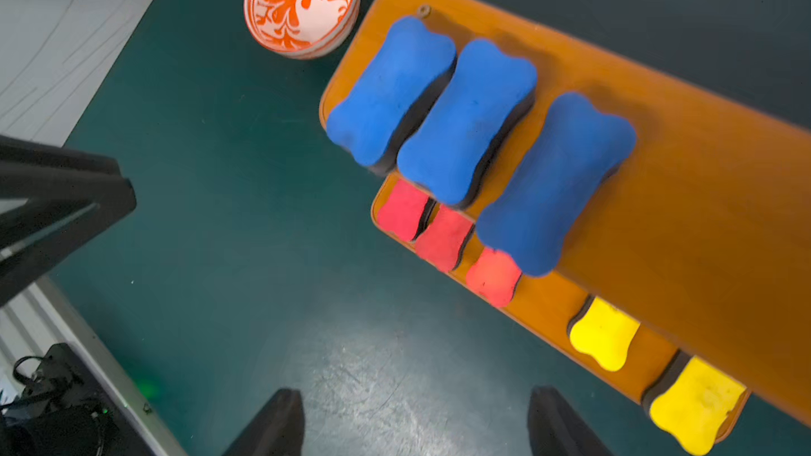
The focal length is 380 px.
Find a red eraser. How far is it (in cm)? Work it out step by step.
Position in the image: (441, 244)
Endpoints: (427, 227), (462, 249)
Apparent span = √((462 − 427)² + (249 − 227)²) = 41 px
Physical span ≈ 3.2 cm
Distance = focal length × physical span ÷ apparent span = 380 × 3.2 ÷ 41 = 29.7 cm
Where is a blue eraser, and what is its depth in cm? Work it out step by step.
Position in the image: (583, 145)
Endpoints: (508, 254), (601, 113)
Apparent span = √((601 − 508)² + (254 − 113)²) = 169 px
Physical span ≈ 6.7 cm
Distance = focal length × physical span ÷ apparent span = 380 × 6.7 ÷ 169 = 15.1 cm
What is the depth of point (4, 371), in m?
0.428
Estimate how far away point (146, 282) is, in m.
0.405
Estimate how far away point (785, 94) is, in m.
0.284
